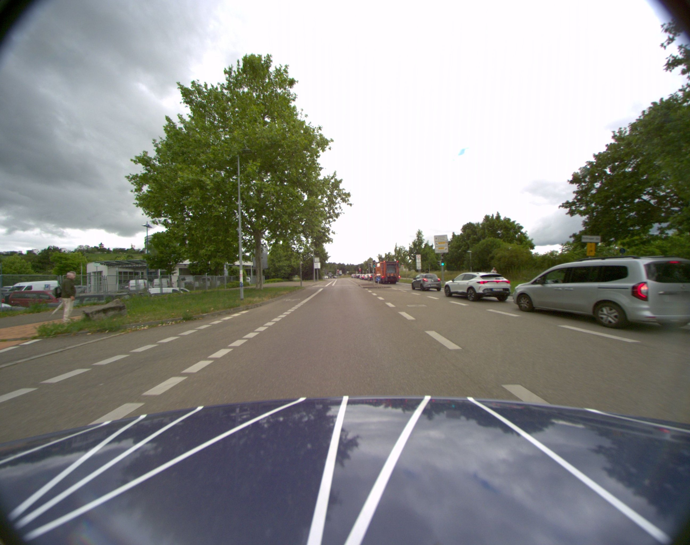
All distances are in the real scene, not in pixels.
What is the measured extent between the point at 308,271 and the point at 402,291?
4799cm

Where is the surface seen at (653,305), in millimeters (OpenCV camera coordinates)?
(6939, 681, 5483)

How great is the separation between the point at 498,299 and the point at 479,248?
77.8 ft

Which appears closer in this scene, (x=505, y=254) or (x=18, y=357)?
(x=18, y=357)

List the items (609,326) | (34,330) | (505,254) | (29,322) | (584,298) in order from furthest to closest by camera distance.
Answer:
(505,254)
(29,322)
(34,330)
(584,298)
(609,326)

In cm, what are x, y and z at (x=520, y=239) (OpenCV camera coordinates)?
(2335, -479, 3251)

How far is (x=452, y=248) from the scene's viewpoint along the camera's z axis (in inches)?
1695

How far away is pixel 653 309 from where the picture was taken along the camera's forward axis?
5.45m

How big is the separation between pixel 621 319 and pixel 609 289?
0.78 metres

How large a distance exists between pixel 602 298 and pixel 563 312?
1.26m

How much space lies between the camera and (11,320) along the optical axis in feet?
31.5

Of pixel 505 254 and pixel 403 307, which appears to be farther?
pixel 505 254

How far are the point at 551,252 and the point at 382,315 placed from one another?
25.0m

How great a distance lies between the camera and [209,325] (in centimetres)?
840

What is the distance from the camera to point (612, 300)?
6.08 meters

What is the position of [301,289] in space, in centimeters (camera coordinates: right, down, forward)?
(-445, 141, 2421)

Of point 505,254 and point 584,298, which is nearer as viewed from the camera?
point 584,298

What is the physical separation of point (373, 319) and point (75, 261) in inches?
1707

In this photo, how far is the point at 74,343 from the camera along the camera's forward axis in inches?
253

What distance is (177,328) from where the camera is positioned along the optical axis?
8.06m

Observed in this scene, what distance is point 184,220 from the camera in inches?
571

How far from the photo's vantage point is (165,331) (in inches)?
305

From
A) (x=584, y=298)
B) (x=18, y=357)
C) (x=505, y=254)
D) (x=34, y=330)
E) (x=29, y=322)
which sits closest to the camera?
(x=18, y=357)
